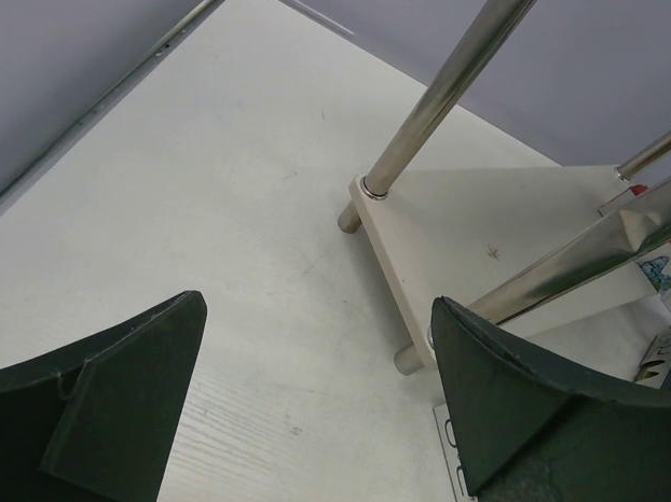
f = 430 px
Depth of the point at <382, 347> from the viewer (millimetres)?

Around 405 millimeters

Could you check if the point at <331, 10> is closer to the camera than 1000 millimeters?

Yes

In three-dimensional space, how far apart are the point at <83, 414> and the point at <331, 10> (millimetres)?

Around 725 millimeters

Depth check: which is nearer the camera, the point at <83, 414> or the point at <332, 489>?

The point at <83, 414>

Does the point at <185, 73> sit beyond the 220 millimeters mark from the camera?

Yes

